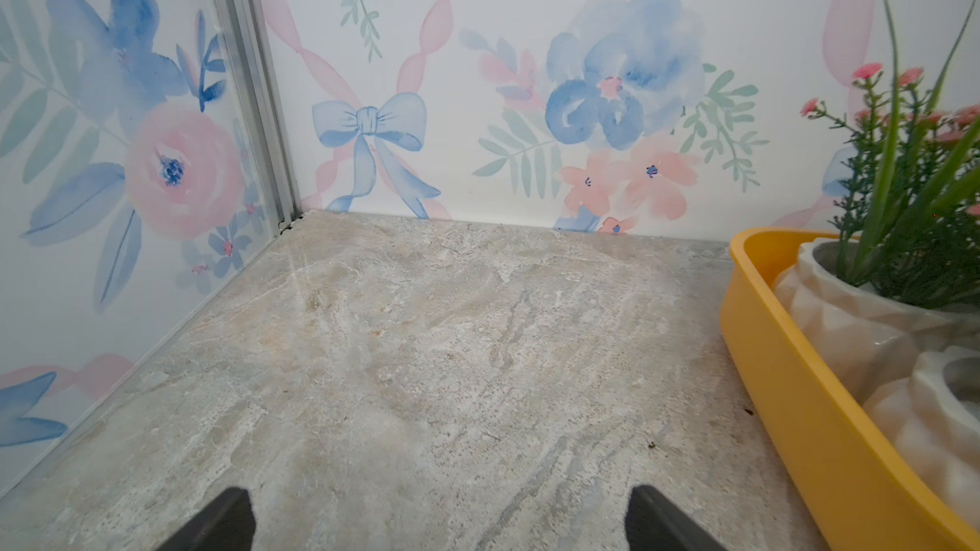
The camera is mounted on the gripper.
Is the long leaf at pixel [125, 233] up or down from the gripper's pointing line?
down
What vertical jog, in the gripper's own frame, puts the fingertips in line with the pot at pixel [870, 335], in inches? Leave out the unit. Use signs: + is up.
-1.2
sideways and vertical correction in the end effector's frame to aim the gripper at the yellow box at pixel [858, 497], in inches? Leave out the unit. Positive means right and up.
(6.5, -2.1)
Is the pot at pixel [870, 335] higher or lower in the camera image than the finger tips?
higher
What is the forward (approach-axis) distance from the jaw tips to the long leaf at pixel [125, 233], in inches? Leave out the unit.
9.7
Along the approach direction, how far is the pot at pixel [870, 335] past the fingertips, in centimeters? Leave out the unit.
10.9
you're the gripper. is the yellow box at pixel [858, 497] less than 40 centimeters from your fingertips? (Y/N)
Y
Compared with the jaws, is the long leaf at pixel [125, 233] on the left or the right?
left
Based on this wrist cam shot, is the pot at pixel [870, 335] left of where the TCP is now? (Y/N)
N
